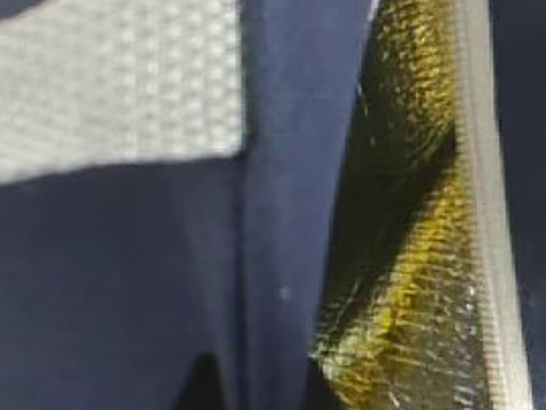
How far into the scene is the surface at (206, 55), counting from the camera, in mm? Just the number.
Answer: 98
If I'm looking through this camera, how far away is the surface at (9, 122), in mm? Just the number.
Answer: 106
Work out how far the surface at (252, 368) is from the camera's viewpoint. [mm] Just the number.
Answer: 101
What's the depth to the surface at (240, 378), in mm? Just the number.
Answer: 101
